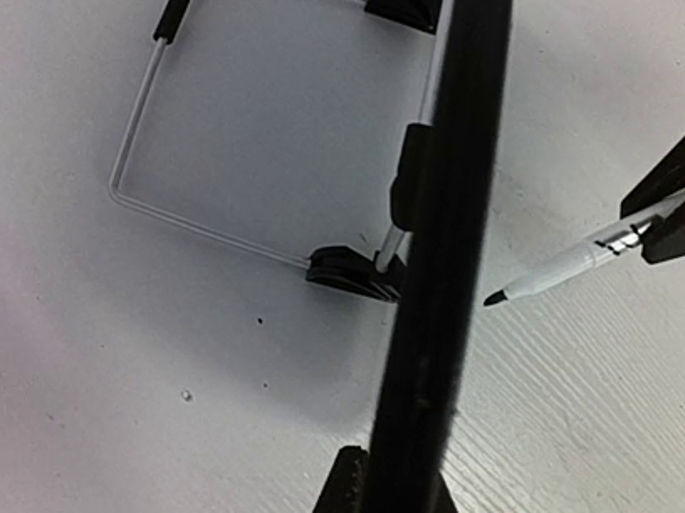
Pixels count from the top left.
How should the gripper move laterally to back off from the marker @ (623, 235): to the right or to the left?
left
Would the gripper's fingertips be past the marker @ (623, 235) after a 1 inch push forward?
no
